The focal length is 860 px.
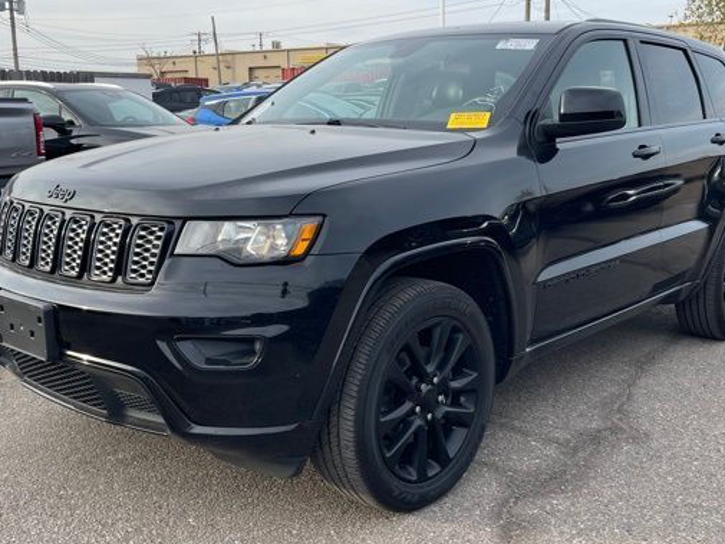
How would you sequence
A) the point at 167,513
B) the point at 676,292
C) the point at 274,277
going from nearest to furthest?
the point at 274,277
the point at 167,513
the point at 676,292

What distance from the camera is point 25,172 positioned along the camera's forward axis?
3227 millimetres

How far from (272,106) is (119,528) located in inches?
86.6

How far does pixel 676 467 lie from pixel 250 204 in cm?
196

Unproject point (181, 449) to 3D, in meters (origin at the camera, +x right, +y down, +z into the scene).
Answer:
(-0.72, 0.71, 3.42)

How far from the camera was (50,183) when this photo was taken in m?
2.95

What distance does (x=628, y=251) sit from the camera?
3.84 metres

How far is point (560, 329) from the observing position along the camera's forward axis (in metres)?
3.55

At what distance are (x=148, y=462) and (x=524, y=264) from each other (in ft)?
5.33

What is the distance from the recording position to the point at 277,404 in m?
2.51

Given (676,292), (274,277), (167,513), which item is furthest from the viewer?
(676,292)

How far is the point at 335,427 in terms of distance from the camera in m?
2.67

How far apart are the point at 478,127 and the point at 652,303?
1548 mm

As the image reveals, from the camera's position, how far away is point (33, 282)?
283cm

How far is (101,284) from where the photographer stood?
2.63m

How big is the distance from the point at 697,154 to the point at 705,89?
59cm

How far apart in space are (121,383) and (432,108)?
68.7 inches

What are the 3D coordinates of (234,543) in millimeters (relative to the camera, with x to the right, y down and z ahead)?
(-410, 871, 2765)

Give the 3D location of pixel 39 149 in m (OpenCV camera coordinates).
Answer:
(-2.71, -1.02, 7.25)

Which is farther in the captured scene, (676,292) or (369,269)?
(676,292)

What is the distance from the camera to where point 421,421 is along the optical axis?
9.57 feet

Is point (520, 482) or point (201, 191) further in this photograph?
point (520, 482)
